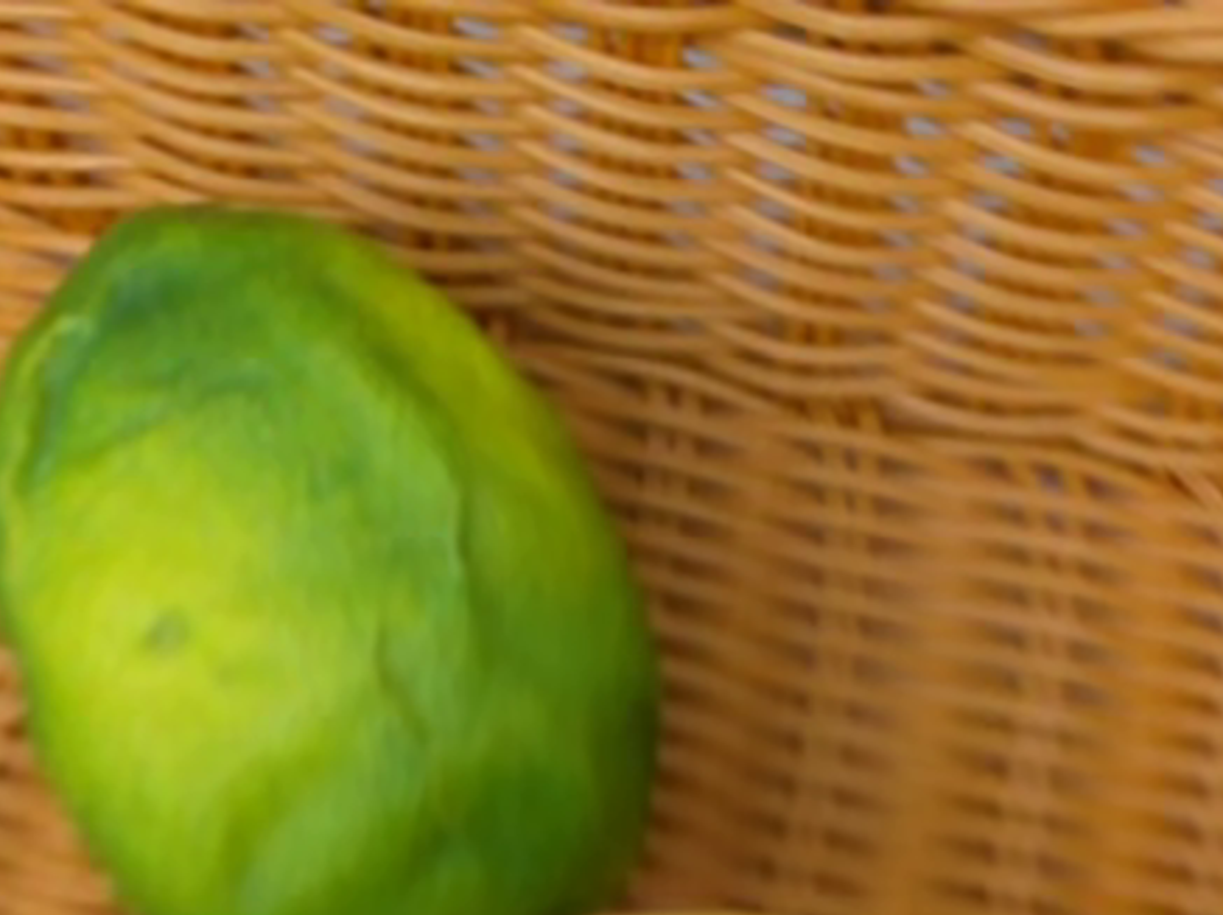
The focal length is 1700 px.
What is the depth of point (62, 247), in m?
0.23
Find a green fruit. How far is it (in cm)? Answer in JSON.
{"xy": [306, 600], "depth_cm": 16.7}
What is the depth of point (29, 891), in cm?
21.8
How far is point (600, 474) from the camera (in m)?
0.23
